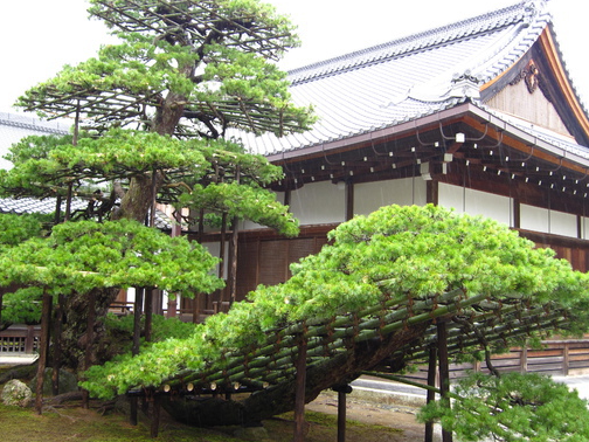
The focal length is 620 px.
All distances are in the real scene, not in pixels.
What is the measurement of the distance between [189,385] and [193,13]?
5.19 m

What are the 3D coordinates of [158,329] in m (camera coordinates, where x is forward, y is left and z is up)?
(9.36, 2.05, -1.63)

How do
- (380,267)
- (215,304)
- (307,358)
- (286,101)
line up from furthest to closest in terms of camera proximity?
(215,304) → (286,101) → (307,358) → (380,267)

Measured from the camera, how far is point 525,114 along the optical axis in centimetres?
1419

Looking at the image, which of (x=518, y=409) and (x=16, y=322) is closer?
(x=518, y=409)

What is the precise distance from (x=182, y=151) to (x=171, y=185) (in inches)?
56.9

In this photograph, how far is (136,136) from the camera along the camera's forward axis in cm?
813

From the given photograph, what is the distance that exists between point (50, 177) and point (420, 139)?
5.55 m

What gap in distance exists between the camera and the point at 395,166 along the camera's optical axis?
36.1 ft

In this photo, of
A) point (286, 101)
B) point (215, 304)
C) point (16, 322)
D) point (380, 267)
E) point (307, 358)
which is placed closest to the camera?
point (380, 267)

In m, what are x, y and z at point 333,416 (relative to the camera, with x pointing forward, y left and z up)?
(10.06, -0.63, -3.14)

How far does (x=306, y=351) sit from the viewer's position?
6.69 m

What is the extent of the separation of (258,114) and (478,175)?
468cm

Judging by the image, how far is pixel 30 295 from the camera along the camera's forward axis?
9992mm

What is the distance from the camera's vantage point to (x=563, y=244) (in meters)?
13.7

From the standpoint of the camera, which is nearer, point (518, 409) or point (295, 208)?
point (518, 409)

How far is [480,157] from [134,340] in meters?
6.61

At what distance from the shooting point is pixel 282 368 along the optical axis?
746 cm

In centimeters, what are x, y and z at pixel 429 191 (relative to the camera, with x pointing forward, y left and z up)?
(1074, -232, 51)

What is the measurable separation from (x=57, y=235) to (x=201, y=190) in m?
1.95

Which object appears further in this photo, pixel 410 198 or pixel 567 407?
pixel 410 198

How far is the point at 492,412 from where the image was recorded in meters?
5.78

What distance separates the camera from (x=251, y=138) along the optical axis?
15.5 meters
